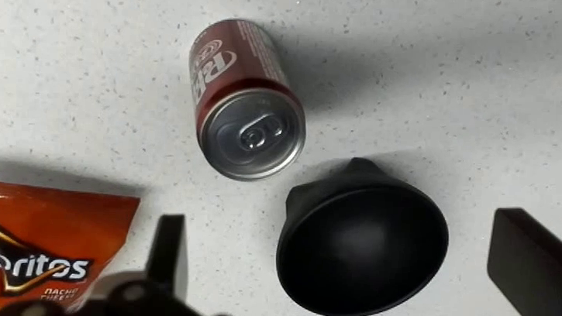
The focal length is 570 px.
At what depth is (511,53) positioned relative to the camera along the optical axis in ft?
1.302

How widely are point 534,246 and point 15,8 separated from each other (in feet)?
1.021

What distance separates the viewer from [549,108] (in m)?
0.427

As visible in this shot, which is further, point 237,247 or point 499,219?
point 237,247

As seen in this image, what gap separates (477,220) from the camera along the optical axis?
1.564 feet

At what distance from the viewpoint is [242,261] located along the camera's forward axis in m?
0.459

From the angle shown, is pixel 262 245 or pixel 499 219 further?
pixel 262 245

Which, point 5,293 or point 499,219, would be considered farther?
point 5,293

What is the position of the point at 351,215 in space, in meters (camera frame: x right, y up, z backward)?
(0.050, -0.042, -0.412)

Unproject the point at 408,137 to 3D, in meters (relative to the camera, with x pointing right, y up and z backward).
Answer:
(0.091, 0.015, -0.420)

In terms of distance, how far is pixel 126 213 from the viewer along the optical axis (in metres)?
0.386

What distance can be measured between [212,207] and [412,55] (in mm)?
178

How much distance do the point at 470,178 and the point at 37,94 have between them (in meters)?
0.322

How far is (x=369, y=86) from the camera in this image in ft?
1.287

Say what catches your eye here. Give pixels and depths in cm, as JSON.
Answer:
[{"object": "orange-red chip bag", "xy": [30, 247], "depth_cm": 36.1}]

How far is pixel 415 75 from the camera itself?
39.4cm

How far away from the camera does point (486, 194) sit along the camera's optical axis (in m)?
0.462

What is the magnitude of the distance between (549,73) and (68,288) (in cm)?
36.6
